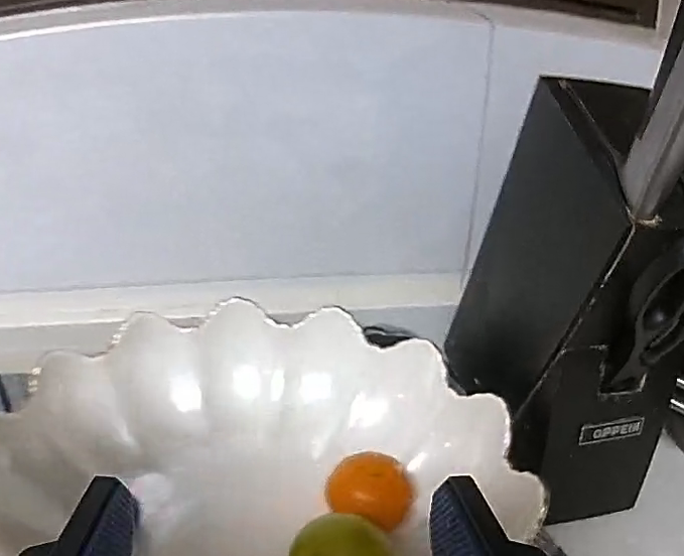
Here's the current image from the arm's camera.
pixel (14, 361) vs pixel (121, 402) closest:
pixel (121, 402)
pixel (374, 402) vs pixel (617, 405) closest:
pixel (617, 405)
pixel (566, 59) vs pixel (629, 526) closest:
pixel (629, 526)
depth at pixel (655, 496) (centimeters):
35.4
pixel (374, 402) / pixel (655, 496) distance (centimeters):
20.0
